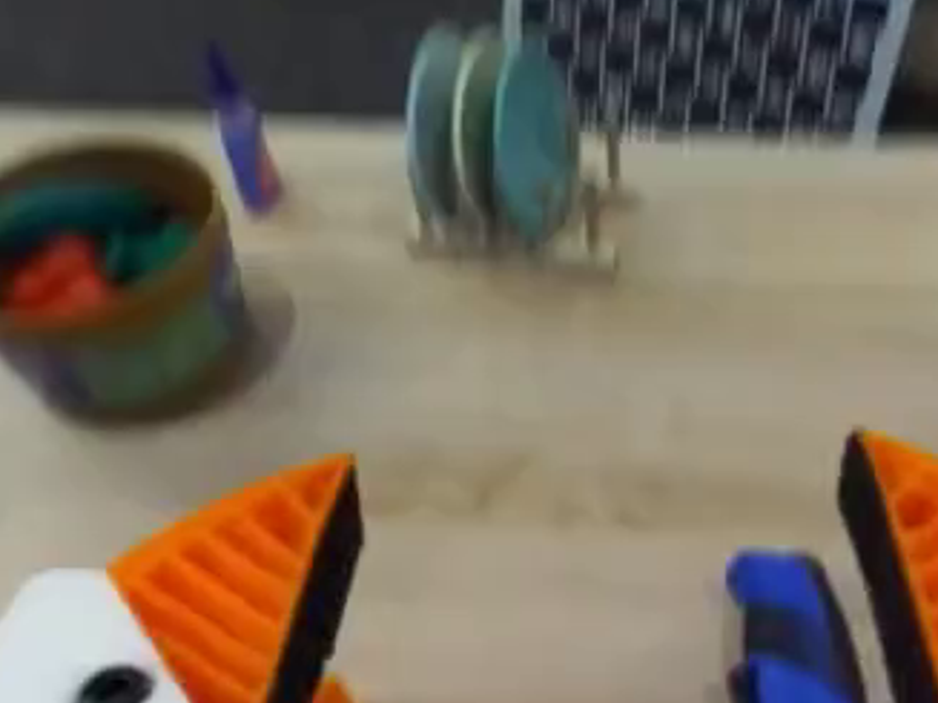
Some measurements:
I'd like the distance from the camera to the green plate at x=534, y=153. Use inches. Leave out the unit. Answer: 23.0
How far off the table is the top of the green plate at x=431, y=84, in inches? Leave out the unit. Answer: 4.5
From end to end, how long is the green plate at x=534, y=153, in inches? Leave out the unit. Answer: 4.3
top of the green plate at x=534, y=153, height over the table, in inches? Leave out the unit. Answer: 4.4
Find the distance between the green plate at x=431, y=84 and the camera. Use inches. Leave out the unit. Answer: 22.5
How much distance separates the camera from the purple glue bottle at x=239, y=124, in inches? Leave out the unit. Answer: 24.6
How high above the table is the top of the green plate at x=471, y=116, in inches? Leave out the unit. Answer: 4.5
